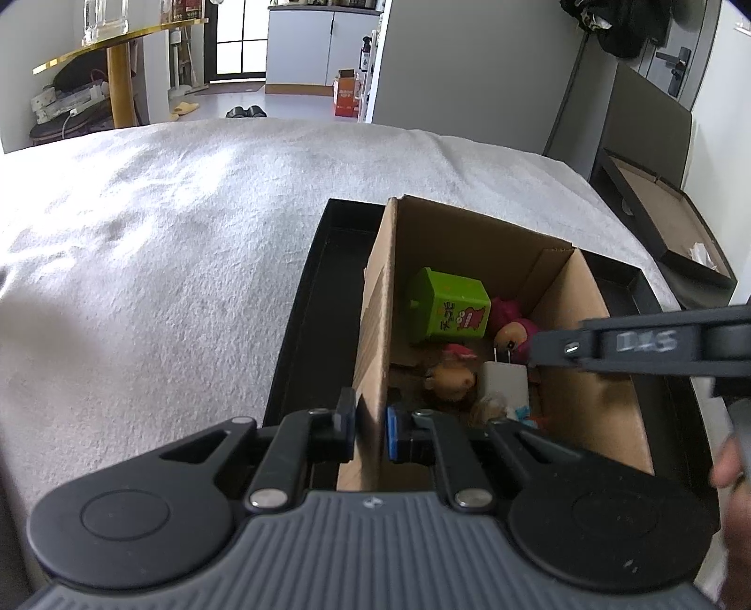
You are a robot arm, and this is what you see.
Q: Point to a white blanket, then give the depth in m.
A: (164, 258), 0.306 metres
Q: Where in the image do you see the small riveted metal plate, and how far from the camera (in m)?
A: Not found.
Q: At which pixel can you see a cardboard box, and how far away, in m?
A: (376, 338), 0.156 metres
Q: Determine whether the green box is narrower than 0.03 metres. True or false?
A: False.
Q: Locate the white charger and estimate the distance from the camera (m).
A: (505, 383), 0.231 metres
